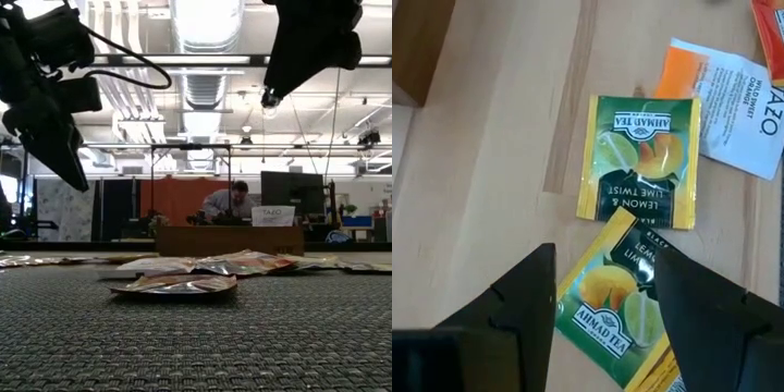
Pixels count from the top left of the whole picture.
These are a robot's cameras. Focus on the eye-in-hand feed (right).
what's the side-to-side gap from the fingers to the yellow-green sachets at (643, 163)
2.7 cm to the right.
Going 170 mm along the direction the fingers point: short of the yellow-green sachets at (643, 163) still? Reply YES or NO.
NO.
